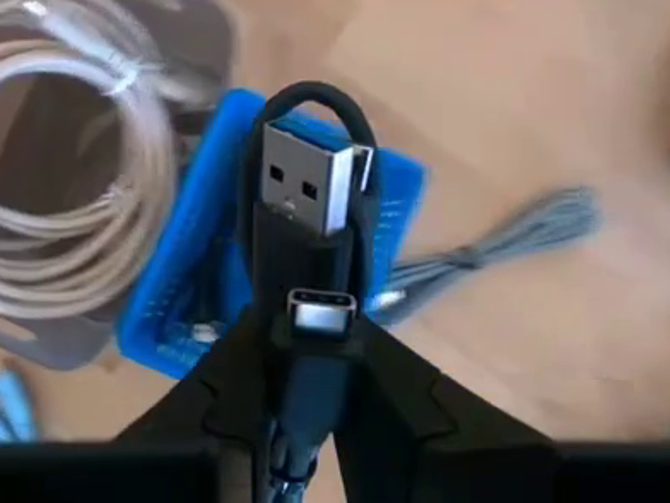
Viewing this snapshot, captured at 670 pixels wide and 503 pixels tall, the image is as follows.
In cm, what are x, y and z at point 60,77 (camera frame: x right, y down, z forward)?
(-17.4, -11.1, 32.8)

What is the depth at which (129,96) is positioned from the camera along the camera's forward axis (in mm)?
267

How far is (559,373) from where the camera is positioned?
0.364 meters

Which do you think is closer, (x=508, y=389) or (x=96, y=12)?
(x=96, y=12)

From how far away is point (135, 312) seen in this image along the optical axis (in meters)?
0.280

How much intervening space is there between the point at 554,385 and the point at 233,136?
0.803 ft

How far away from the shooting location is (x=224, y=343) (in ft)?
0.277

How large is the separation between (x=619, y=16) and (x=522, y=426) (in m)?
0.375

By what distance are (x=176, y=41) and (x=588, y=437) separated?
13.16 inches

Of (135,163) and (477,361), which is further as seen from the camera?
(477,361)

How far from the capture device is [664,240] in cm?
37.0

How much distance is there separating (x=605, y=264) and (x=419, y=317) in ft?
0.386

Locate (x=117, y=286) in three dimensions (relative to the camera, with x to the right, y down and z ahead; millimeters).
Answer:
(-121, 20, 295)

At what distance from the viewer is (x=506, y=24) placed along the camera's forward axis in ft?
1.181

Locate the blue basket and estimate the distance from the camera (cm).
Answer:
(180, 276), 29.9 cm

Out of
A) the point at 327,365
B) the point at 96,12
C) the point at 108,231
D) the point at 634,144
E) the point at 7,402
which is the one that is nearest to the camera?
the point at 327,365

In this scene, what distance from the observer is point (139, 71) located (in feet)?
0.882

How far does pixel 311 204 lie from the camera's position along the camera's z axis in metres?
0.103
